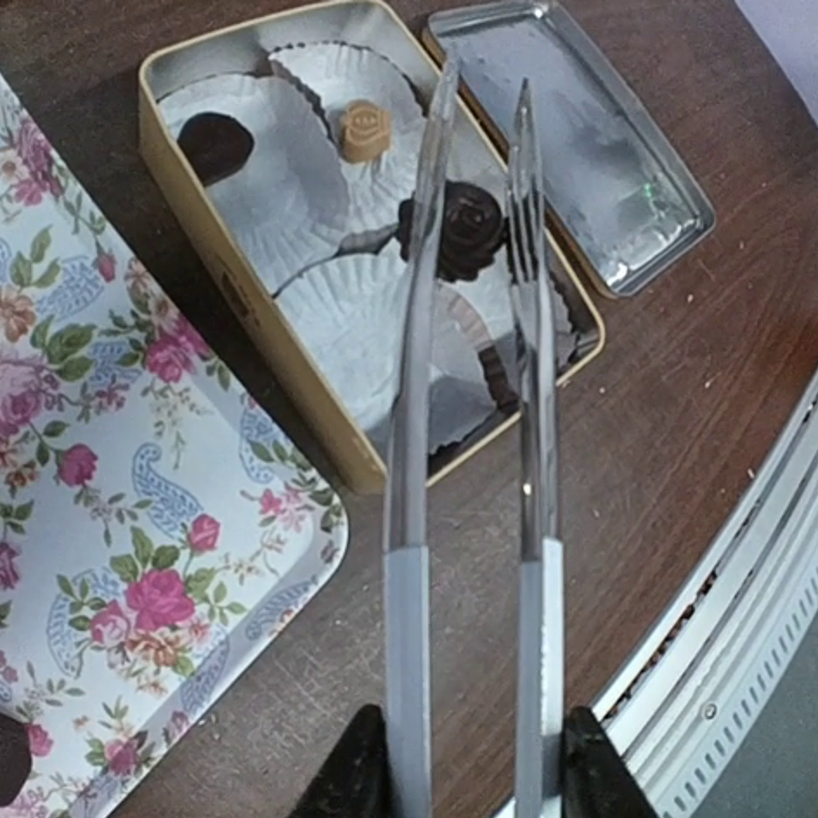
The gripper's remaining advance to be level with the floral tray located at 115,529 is 87 mm.
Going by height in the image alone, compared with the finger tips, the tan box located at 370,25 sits higher.
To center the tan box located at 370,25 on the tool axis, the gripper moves 48 mm left and 164 mm up.
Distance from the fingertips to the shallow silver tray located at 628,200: 312 mm.
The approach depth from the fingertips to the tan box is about 209 mm.
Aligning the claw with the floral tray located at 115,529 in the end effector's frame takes 129 mm left and 21 mm down.
